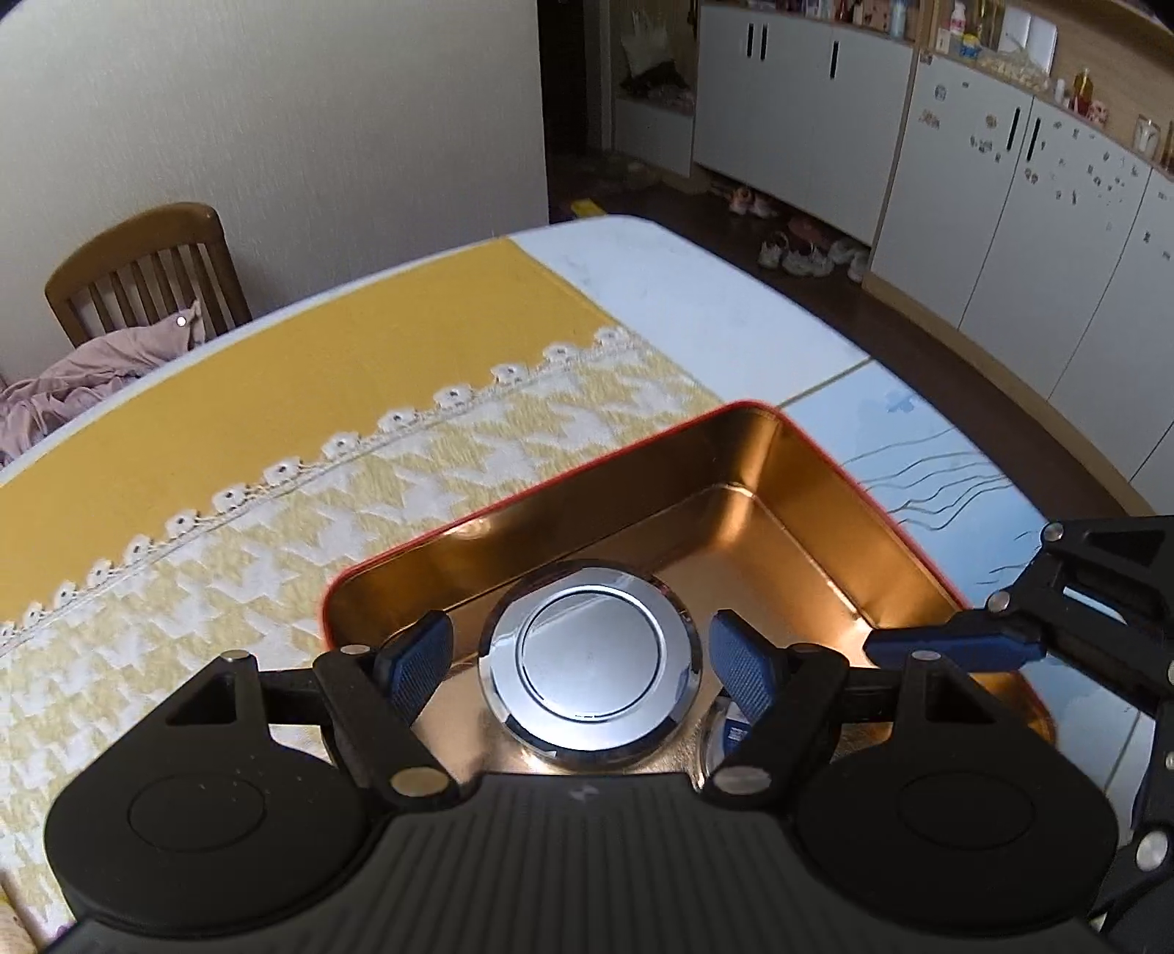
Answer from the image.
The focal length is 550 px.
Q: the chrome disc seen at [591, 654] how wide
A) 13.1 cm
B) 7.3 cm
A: B) 7.3 cm
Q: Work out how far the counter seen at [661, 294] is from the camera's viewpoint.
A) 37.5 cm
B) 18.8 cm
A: A) 37.5 cm
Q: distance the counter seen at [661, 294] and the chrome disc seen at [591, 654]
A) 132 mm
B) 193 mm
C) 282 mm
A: C) 282 mm
